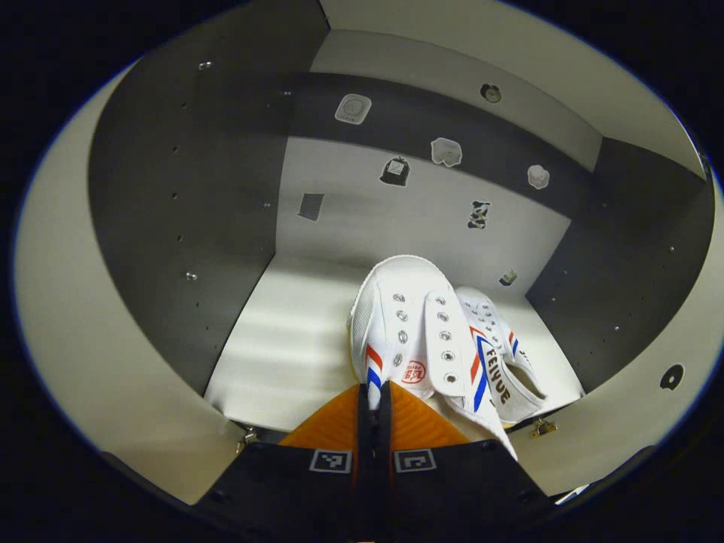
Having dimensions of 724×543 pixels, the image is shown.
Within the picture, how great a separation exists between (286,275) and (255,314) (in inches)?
3.70

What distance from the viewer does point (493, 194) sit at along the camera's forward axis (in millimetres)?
299

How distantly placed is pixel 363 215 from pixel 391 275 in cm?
16.9

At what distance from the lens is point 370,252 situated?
370 millimetres

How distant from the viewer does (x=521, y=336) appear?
0.316 m

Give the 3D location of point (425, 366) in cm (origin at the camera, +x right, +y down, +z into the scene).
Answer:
(4.1, 7.1, 14.3)

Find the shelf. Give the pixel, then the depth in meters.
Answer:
(282, 346), 0.229 meters

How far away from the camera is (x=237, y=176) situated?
181 mm

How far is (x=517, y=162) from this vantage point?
26.1 cm

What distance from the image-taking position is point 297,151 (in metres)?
0.270

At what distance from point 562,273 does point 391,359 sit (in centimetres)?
41.4

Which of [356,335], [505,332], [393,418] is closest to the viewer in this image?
[393,418]

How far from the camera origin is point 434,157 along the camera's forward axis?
0.891 ft

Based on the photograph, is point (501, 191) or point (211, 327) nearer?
point (211, 327)

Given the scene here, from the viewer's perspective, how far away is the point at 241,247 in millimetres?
236

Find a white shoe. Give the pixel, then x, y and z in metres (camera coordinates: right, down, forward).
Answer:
(412, 332), at (0.035, 0.048, 0.159)

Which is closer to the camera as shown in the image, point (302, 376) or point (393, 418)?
point (393, 418)

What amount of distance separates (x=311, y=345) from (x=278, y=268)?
6.27 inches

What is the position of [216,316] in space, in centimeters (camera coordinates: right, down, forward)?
(-13.9, 4.8, 19.6)
